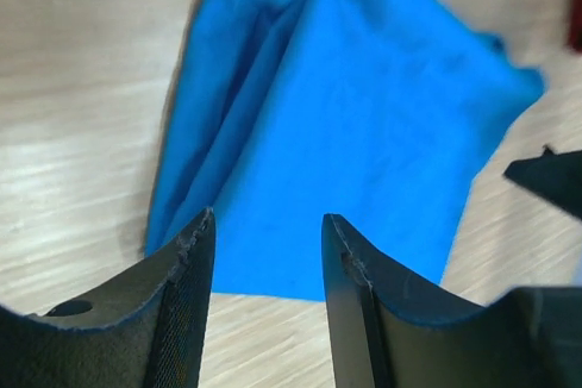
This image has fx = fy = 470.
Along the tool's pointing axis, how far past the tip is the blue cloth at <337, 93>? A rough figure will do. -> 11 centimeters
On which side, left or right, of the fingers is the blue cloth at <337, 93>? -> right
